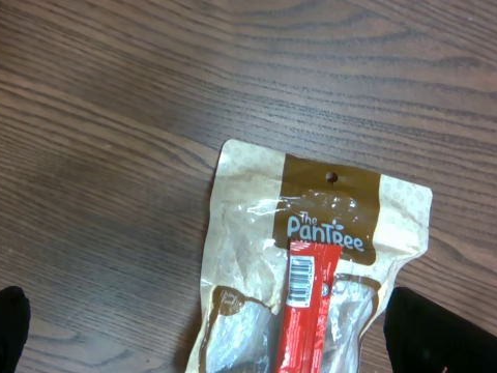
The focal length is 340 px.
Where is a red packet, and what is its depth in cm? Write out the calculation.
Location: (312, 257)
Edges: (286, 306), (327, 311)
Size in pixels = sqrt((327 - 286)**2 + (311 - 306)**2) = 41 px
Actual size ~ 2.7 cm
Distance = focal length * actual size / size in pixels = 340 * 2.7 / 41 = 22.4 cm
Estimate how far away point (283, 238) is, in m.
0.217
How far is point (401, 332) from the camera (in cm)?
8.0
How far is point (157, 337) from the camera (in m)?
0.250
